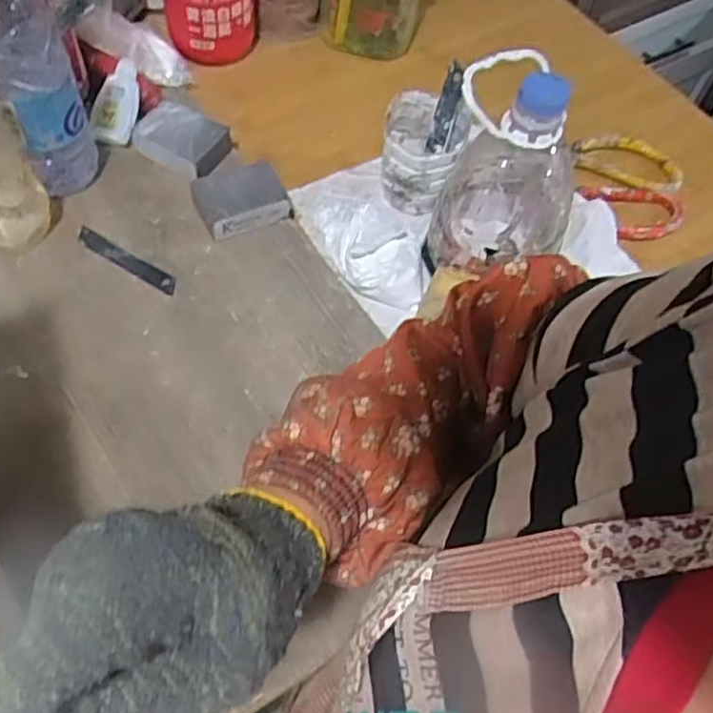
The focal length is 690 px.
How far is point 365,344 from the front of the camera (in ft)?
1.778

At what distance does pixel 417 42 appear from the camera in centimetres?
78.9

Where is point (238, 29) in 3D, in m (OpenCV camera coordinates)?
(-0.114, -0.310, 0.696)

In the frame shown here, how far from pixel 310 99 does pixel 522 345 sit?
47.9 centimetres

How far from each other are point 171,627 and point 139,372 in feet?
1.105

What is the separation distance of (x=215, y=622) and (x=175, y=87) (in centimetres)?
59.4

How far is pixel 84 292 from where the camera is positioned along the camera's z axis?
540 millimetres

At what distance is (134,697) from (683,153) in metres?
0.715

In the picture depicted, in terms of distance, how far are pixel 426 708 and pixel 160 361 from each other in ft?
1.118

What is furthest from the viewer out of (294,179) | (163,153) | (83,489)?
(294,179)

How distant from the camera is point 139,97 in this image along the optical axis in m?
0.619

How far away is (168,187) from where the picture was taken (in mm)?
608

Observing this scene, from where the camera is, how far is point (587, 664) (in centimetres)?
20.9

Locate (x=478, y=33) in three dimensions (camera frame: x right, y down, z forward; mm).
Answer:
(132, -351, 820)

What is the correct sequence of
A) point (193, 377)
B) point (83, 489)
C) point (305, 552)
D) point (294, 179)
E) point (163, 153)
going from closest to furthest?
1. point (305, 552)
2. point (83, 489)
3. point (193, 377)
4. point (163, 153)
5. point (294, 179)

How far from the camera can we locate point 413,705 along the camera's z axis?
10.00 inches

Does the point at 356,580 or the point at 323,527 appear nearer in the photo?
the point at 323,527

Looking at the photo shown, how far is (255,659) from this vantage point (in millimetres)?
213

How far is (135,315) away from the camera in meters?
0.534

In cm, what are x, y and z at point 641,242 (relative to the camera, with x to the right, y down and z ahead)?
(25.1, -9.8, 64.7)

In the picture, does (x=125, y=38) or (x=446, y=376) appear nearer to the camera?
(x=446, y=376)

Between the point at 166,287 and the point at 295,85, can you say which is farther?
the point at 295,85

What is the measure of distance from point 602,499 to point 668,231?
0.495 metres
